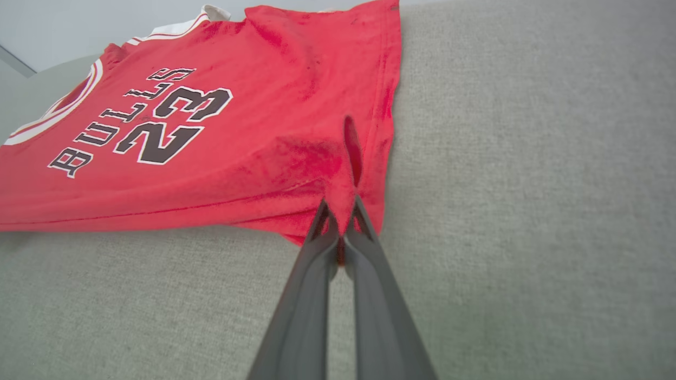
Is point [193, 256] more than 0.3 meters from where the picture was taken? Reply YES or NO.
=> NO
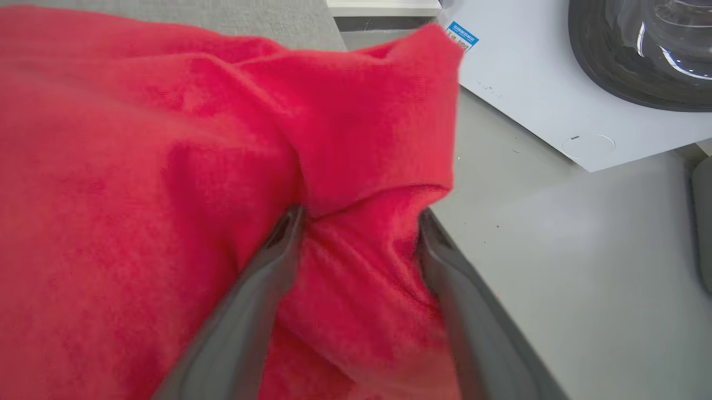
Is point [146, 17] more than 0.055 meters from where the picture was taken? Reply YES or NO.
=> YES
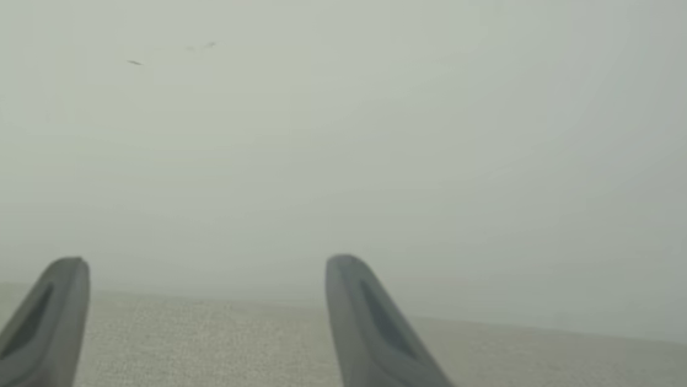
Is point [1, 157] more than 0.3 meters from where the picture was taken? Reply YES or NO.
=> YES
